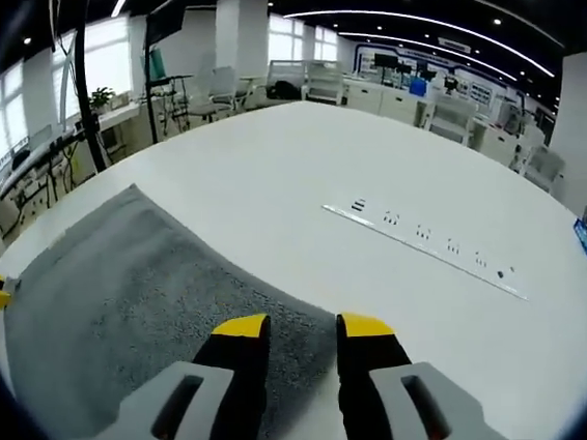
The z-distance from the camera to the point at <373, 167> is 34 cm.
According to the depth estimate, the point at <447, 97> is 165 cm from the camera.
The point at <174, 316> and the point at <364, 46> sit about 749 cm from each other.
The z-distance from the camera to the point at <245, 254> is 20 cm.
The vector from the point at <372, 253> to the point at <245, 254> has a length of 12 cm.
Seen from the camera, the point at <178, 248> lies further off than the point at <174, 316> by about 5 cm.
